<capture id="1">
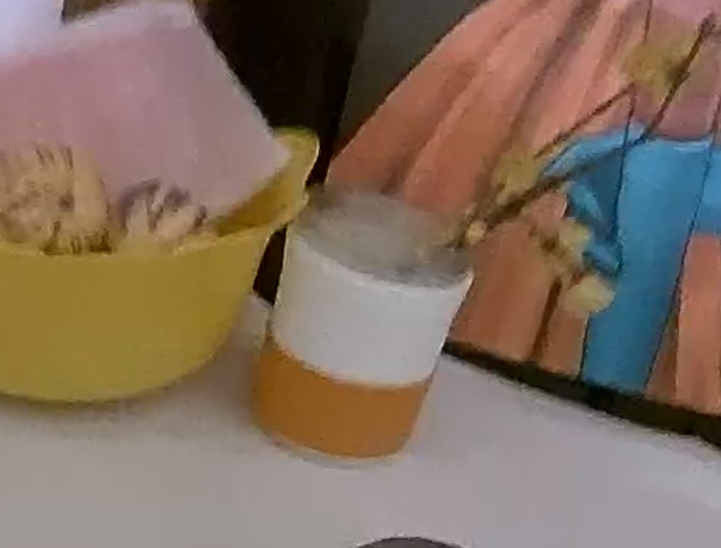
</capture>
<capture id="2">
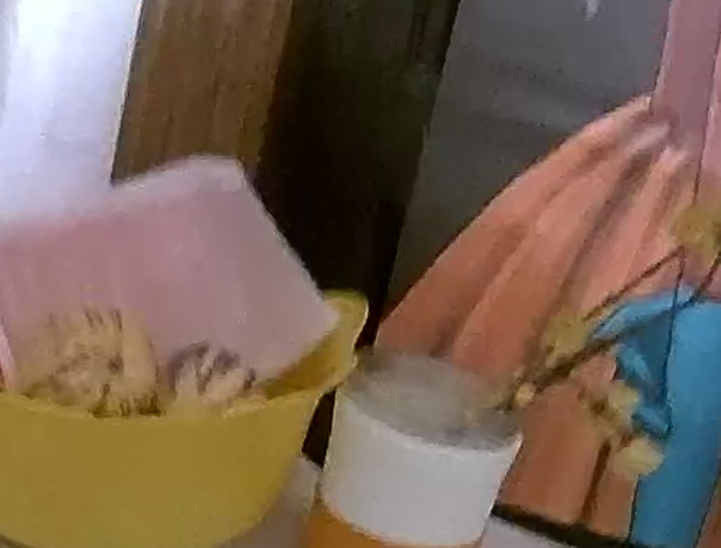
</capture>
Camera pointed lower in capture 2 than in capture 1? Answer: no
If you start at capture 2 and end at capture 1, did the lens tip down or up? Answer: down
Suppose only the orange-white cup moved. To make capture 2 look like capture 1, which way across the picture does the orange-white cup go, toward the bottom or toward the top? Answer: toward the top
